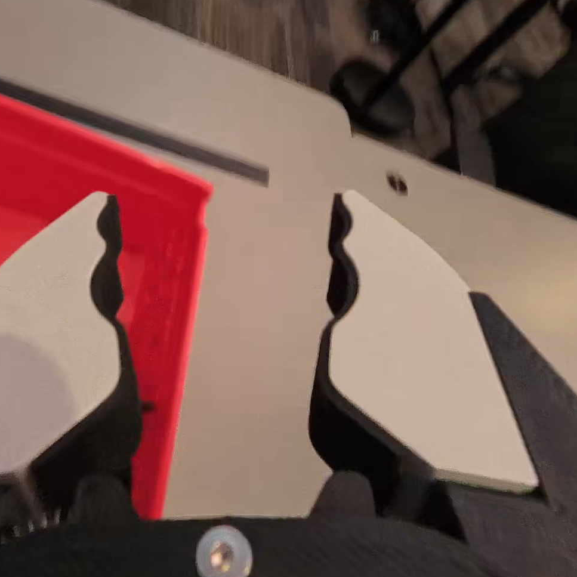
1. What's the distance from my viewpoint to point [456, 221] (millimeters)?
700
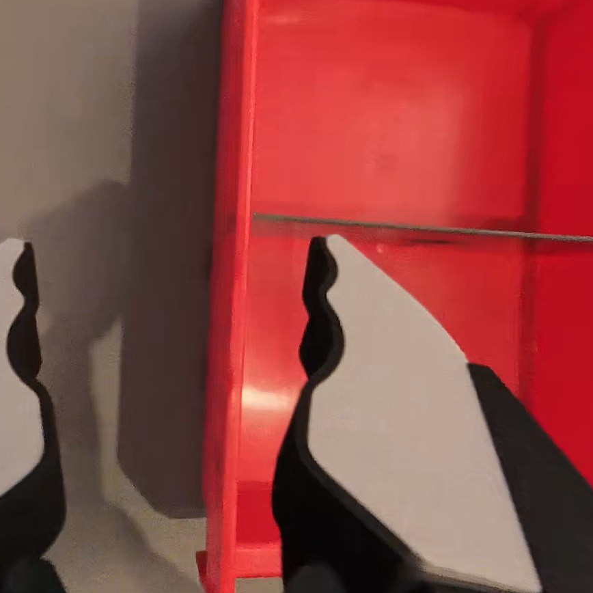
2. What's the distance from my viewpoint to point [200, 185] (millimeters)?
278
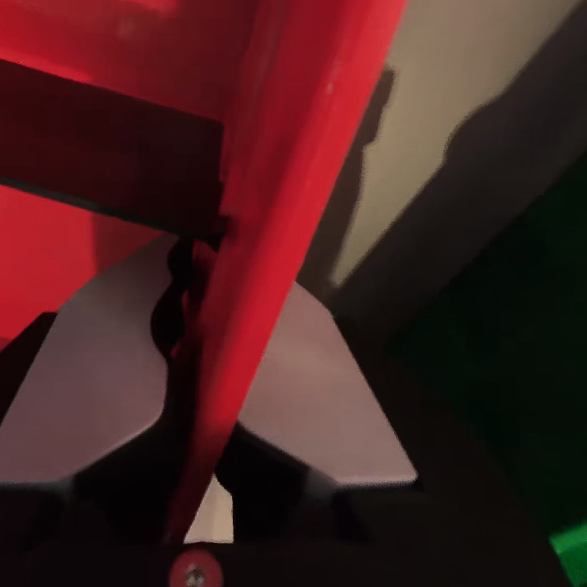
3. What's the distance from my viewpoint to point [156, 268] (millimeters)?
105
